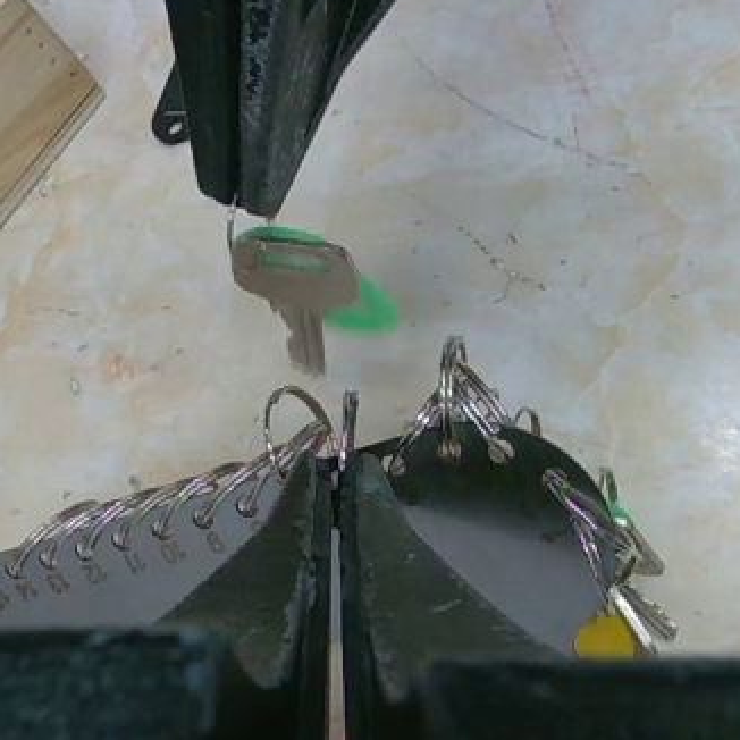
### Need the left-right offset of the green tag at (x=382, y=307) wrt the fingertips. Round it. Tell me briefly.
It comes to 1 centimetre right.

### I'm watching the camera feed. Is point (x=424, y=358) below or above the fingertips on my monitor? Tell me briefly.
In the camera image, point (x=424, y=358) is above the fingertips.

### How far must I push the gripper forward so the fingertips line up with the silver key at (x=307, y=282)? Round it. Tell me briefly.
Looks like 4 centimetres.

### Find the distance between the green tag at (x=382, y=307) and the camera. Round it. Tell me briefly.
Approximately 24 centimetres.

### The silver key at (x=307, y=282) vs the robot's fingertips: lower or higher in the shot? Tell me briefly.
In the shot, the silver key at (x=307, y=282) appears higher than the robot's fingertips.

